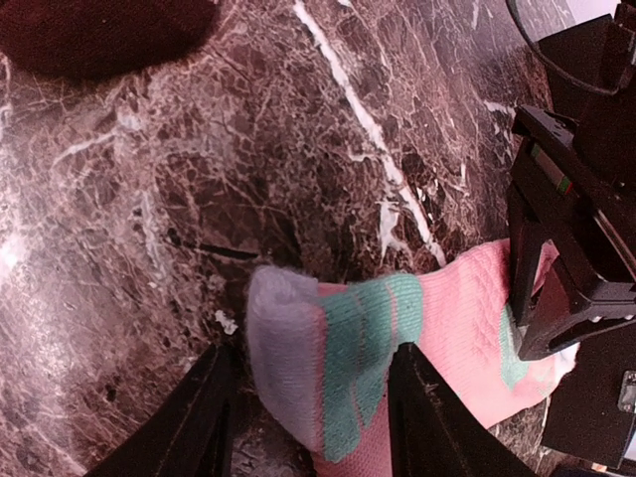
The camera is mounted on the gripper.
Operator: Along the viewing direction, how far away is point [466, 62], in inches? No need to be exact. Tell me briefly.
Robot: Point [466, 62] is at a depth of 6 in.
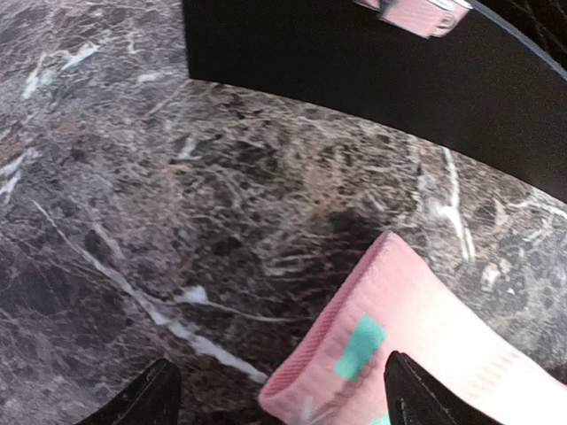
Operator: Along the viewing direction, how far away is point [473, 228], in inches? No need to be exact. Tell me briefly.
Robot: Point [473, 228] is at a depth of 5 in.
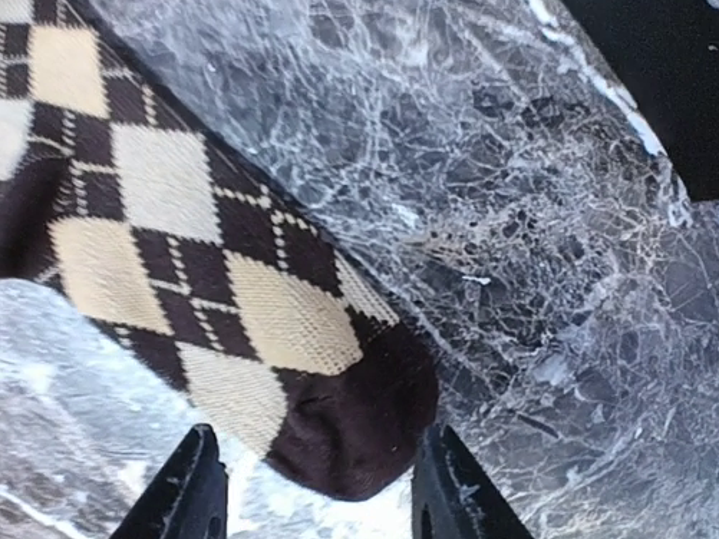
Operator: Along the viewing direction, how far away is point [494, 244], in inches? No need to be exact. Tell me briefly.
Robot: Point [494, 244] is at a depth of 6 in.
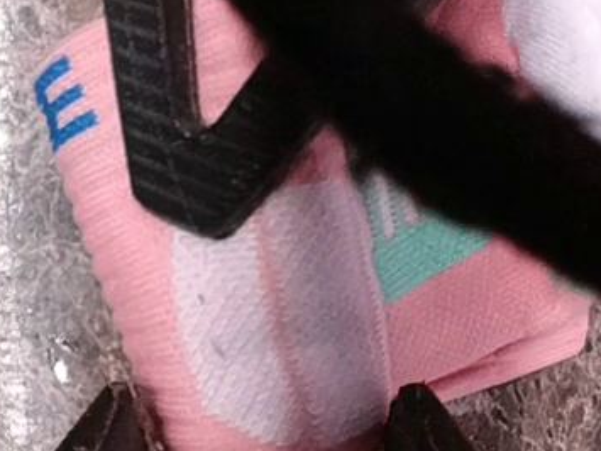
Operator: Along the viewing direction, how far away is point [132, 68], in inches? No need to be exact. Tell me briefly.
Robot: Point [132, 68] is at a depth of 3 in.
